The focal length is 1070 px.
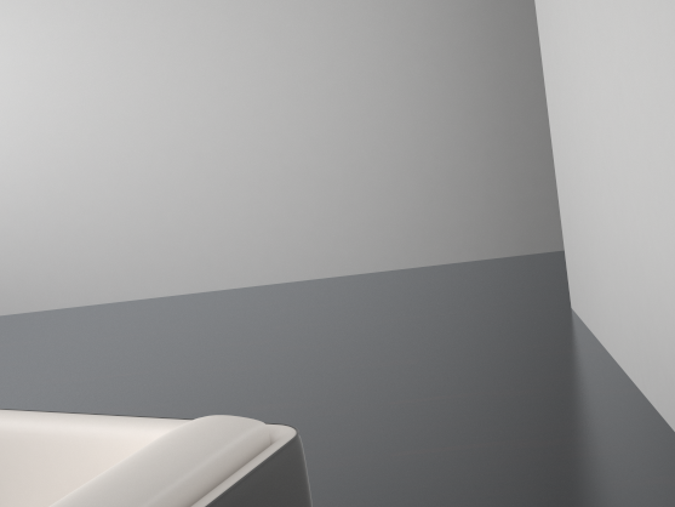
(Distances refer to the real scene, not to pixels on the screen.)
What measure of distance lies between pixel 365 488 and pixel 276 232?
340cm

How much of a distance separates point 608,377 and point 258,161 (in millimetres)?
3034

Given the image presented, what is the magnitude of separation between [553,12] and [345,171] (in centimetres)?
226

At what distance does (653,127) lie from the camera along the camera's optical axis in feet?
10.8

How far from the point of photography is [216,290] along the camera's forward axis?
268 inches

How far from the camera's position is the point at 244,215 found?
264 inches

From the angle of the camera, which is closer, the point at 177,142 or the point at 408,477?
the point at 408,477

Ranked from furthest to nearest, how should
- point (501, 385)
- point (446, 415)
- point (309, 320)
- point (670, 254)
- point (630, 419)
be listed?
point (309, 320) → point (501, 385) → point (446, 415) → point (630, 419) → point (670, 254)

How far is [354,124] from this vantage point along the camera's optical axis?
21.6 ft

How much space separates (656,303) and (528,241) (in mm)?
3101

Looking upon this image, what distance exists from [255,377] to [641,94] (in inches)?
87.4

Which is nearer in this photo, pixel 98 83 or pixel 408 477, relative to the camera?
pixel 408 477

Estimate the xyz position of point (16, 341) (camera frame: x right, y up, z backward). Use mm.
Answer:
(-1830, -499, -6095)

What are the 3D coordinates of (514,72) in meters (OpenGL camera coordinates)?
(1.08, 1.11, -6.51)

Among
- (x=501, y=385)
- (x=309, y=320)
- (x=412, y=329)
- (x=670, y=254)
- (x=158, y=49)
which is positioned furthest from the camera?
(x=158, y=49)

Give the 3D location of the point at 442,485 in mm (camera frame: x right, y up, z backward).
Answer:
(322, -708, -3427)

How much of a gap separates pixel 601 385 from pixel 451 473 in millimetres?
939

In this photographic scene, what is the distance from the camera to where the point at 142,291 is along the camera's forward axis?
682 cm

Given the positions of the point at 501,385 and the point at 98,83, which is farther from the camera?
the point at 98,83

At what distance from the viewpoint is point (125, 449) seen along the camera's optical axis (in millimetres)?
2241

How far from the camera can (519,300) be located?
5.61 m

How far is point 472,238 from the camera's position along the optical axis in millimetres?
6706

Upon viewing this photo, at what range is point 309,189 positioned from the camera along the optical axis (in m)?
6.67
